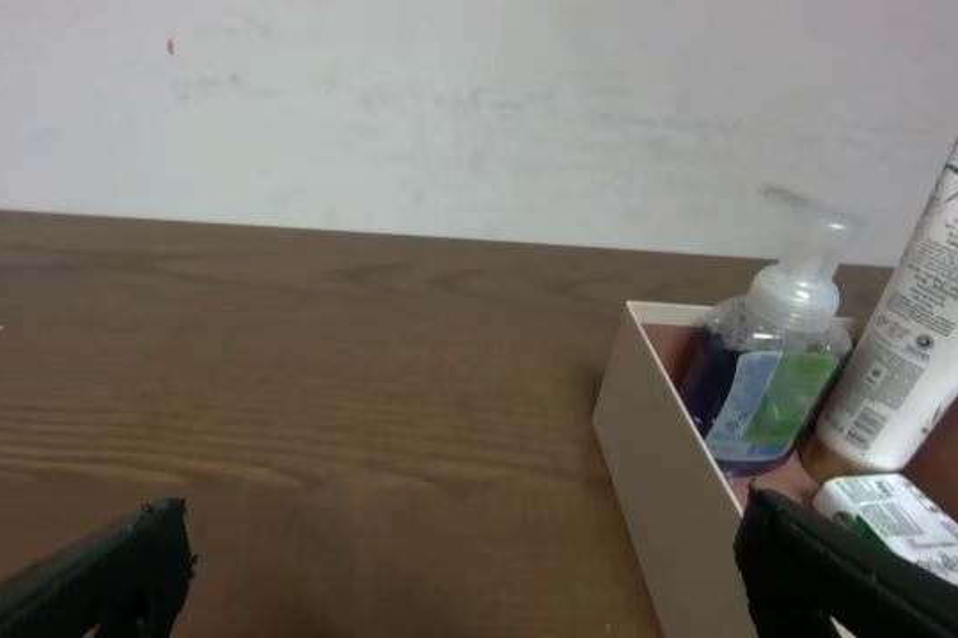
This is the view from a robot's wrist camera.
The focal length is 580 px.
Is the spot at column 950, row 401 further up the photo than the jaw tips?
yes
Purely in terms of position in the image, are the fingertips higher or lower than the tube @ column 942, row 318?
lower
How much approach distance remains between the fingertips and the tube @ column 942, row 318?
approximately 18.4 cm
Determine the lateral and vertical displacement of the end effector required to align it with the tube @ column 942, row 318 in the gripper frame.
24.3 cm right and 5.1 cm down
